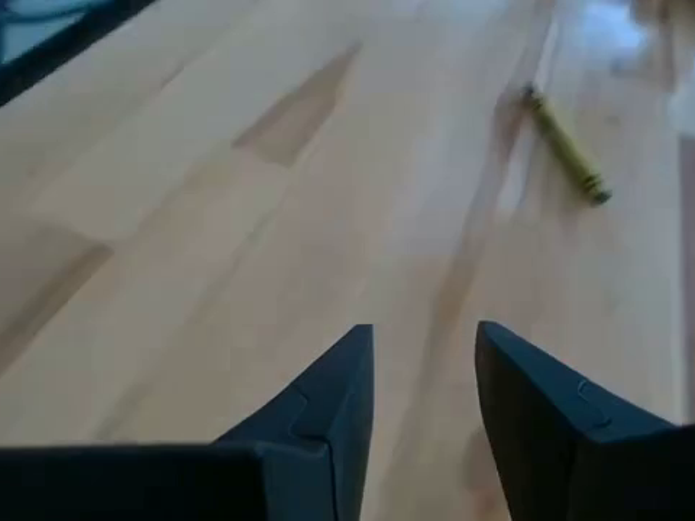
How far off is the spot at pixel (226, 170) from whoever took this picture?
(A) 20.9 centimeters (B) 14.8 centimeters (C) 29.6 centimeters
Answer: (A)
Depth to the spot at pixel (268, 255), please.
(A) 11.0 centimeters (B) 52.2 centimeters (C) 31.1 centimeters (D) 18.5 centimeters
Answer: (D)
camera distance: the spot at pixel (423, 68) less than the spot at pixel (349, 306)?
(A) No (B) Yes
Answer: (A)
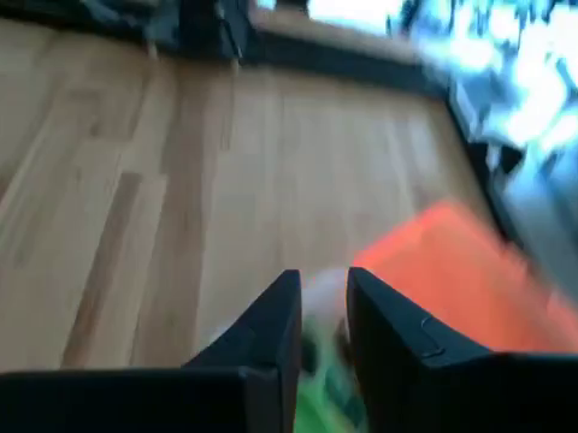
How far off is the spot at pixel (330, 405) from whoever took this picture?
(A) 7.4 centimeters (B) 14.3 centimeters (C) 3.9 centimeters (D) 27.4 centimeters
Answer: (D)
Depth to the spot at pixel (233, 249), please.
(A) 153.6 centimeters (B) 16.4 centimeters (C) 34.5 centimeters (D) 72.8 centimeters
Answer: (C)
